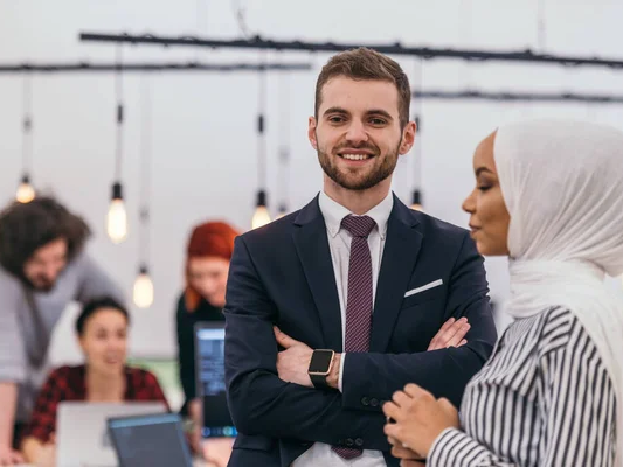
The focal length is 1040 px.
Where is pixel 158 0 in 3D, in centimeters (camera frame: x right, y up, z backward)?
(-141, 215, -959)

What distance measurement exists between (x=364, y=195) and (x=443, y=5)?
25.6 feet

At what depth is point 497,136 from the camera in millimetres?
1786

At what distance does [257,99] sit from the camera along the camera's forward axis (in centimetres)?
985

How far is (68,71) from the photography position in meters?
8.71

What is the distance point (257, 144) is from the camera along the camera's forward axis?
9838mm

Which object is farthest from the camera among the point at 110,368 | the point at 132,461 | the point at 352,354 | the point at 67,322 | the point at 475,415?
the point at 67,322

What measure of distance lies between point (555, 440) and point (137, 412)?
3.47 m

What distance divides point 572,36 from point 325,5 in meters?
2.31

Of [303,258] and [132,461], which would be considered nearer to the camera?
[303,258]

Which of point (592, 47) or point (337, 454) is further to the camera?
point (592, 47)

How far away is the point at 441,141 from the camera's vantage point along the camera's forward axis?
990 centimetres

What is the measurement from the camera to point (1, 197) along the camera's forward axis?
951 centimetres

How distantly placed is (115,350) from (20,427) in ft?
2.50

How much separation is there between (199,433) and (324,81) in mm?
3610

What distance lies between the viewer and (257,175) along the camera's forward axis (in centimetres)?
978

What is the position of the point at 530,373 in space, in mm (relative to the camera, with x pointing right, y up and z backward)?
(349, -223, -1671)

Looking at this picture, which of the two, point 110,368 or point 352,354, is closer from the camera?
point 352,354

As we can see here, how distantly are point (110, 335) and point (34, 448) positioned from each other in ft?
2.31

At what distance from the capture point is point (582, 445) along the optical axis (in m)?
1.58

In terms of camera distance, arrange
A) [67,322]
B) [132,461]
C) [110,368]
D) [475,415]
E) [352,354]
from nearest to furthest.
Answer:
[475,415]
[352,354]
[132,461]
[110,368]
[67,322]

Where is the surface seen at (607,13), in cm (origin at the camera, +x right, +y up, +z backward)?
(277, 207, -981)

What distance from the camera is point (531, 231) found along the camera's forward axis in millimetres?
1729
